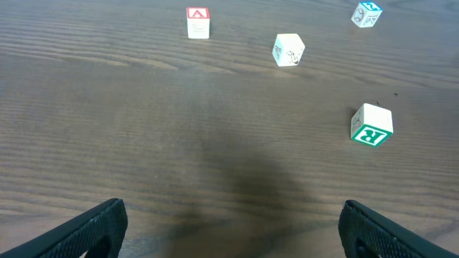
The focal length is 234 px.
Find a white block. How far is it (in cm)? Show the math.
Pixel: (288, 50)
Endpoints: (288, 34), (288, 66)
Span in the image = 66 - 34 = 32 px
Actual span: about 4.1 cm
Distance = focal length * actual span / span in the image = 234 * 4.1 / 32 = 30.0 cm
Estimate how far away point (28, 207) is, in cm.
18.3
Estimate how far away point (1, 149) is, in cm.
20.8
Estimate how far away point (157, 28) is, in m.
0.339
